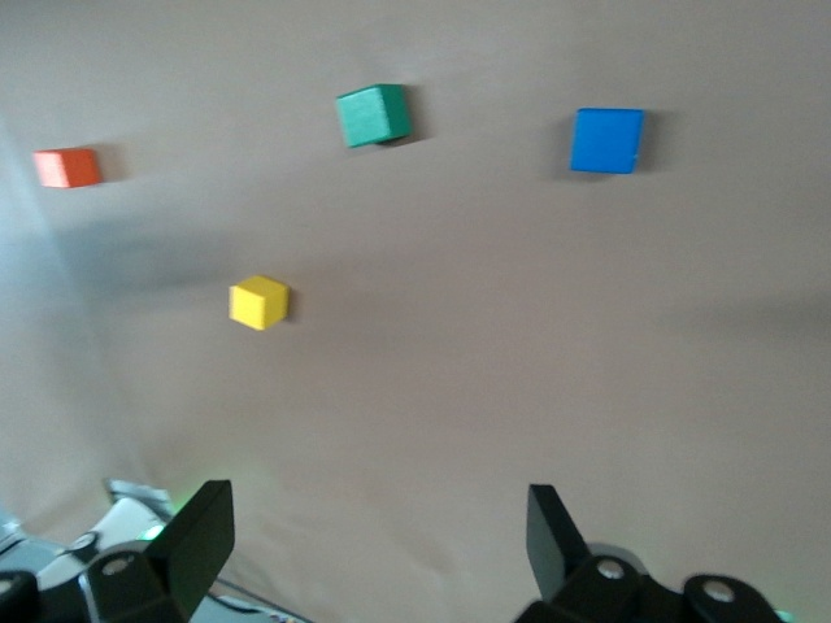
- To slide the green cube near (x=373, y=113) toward the blue block near (x=607, y=133), which way should I push it, left or right, from the camera's view?
= right
- If this photo were printed on clear film and viewed from the front, would the blue block near (x=607, y=133) be on the right or left of the green cube near (x=373, y=113)?
= right
